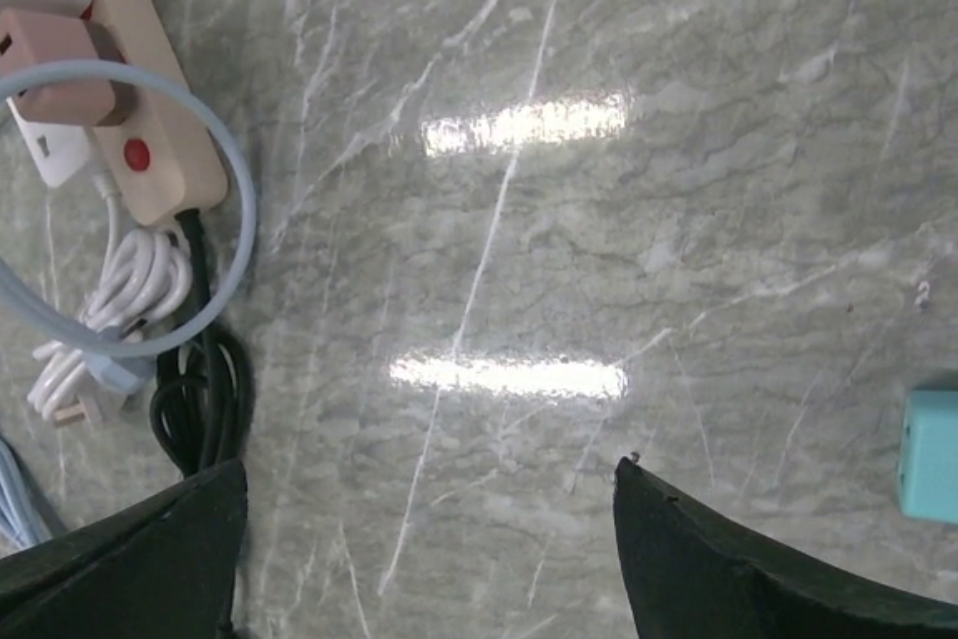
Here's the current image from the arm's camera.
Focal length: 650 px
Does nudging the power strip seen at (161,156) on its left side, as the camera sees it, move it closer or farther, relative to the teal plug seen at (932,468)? Closer
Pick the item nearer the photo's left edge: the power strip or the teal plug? The power strip
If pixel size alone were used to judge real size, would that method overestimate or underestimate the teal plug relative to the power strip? Overestimate
